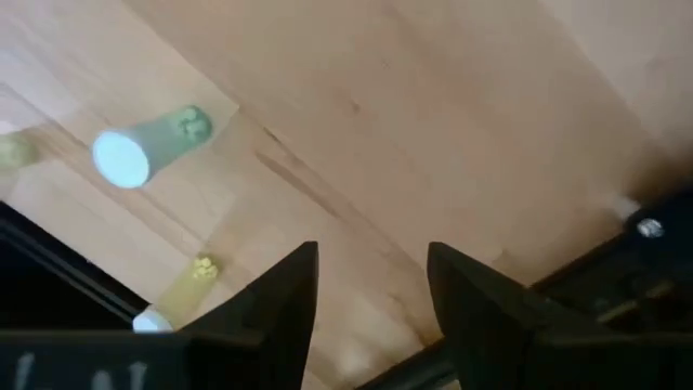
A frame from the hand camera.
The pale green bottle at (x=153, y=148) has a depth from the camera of 15.8 centimetres.
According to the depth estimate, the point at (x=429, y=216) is 21.6 centimetres from the camera.
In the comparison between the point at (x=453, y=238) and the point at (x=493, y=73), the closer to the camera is the point at (x=493, y=73).
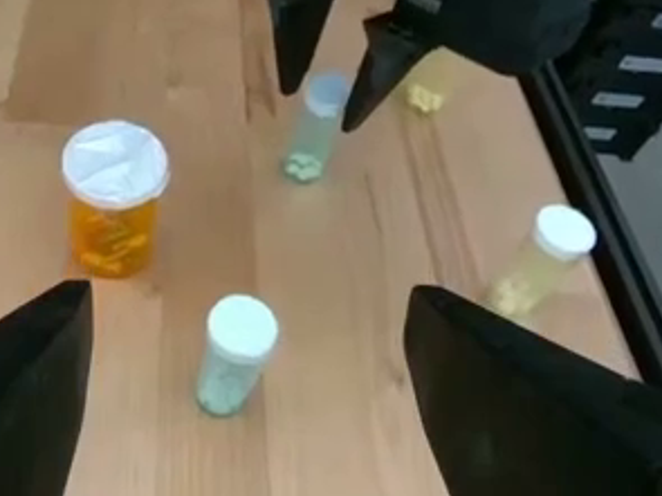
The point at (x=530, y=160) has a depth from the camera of 47.3 centimetres.
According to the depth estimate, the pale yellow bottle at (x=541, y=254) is 35.6 centimetres from the camera.
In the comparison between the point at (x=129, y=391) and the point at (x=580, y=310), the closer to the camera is the point at (x=129, y=391).
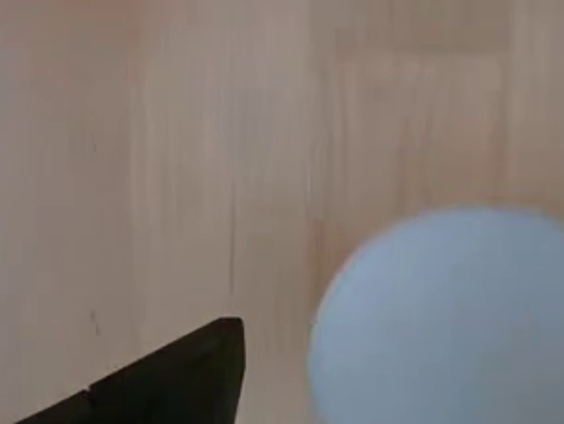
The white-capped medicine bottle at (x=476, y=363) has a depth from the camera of 7.7 centimetres.
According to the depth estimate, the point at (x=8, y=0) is 16.7 centimetres from the camera.
